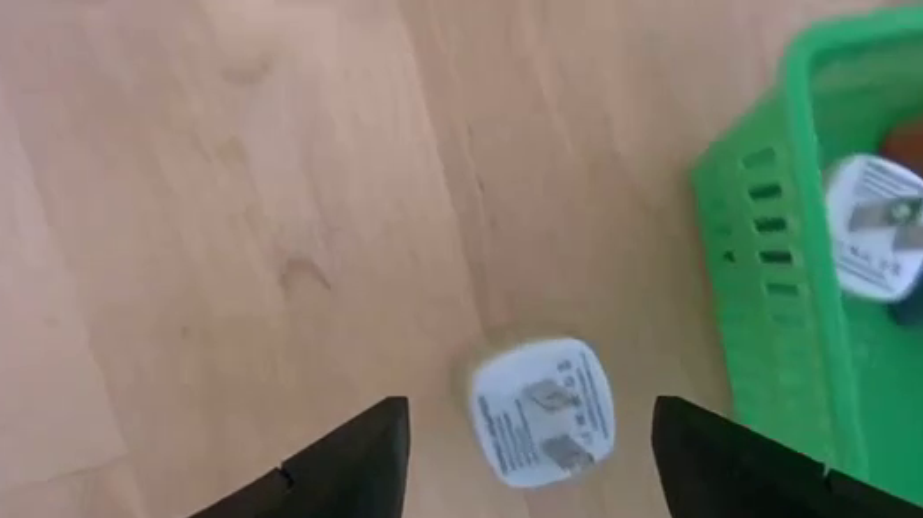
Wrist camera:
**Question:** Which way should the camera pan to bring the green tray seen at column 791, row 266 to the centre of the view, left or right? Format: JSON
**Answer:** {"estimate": "right"}

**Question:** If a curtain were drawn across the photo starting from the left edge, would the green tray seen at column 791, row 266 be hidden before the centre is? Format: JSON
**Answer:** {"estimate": "no"}

